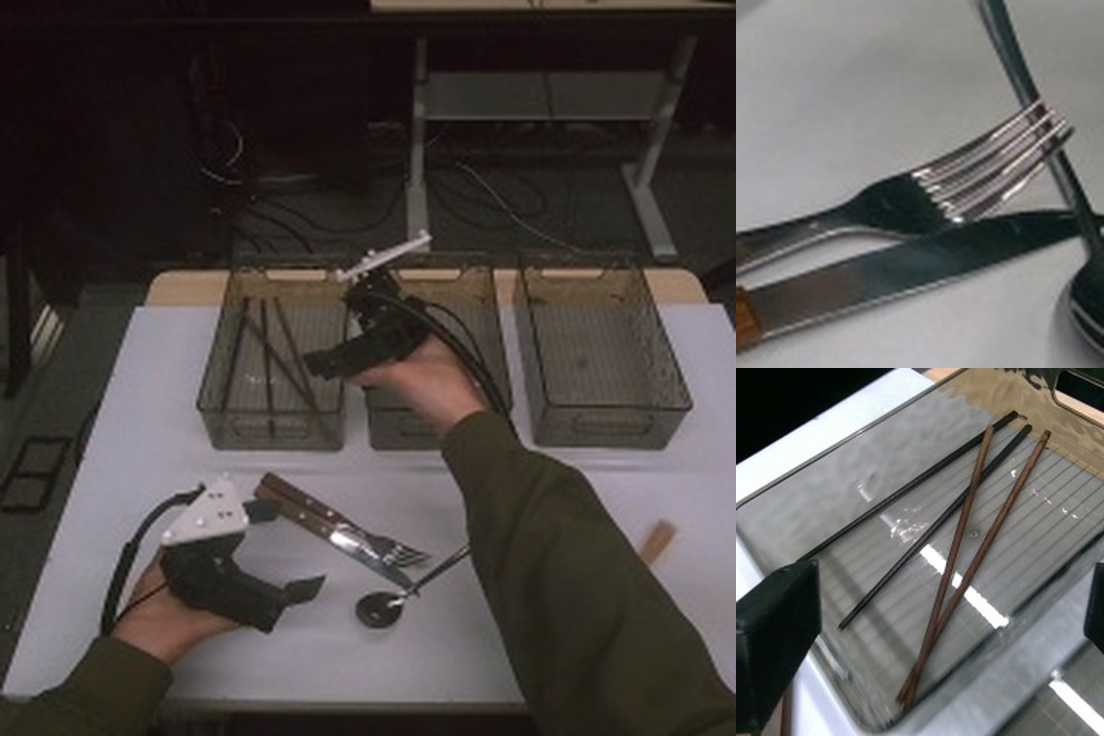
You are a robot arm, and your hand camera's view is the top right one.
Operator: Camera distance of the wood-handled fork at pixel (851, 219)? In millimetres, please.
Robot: Somewhere near 186 mm.
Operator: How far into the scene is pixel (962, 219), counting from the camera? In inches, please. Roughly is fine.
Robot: That's 8 in.
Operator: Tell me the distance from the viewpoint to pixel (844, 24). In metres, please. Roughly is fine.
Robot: About 0.26 m.
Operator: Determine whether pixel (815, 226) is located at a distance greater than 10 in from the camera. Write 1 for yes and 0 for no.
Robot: 0
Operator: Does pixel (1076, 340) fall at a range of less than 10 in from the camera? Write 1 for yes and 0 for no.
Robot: 1
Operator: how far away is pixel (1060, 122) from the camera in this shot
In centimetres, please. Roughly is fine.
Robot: Somewhere near 24 cm.
